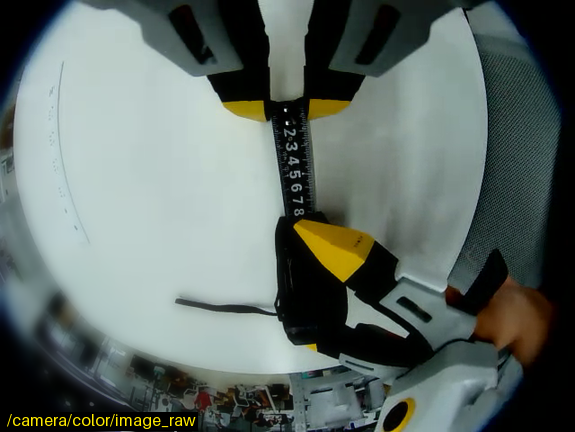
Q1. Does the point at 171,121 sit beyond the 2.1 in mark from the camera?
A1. Yes

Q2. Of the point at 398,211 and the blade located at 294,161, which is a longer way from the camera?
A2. The point at 398,211

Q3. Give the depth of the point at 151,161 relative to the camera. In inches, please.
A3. 5.1 in

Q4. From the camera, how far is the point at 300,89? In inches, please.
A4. 4.6 in

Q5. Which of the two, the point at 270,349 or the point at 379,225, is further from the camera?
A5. The point at 270,349

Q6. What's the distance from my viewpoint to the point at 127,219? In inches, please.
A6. 5.9 in

